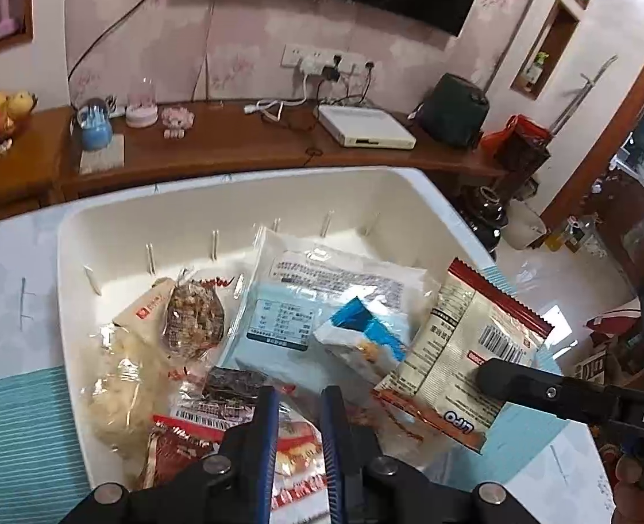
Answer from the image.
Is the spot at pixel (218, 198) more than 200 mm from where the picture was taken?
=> yes
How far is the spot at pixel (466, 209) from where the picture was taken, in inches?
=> 54.1
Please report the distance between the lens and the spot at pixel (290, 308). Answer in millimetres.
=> 251
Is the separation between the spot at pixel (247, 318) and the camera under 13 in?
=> yes
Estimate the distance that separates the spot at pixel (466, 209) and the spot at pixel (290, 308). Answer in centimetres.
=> 131.1
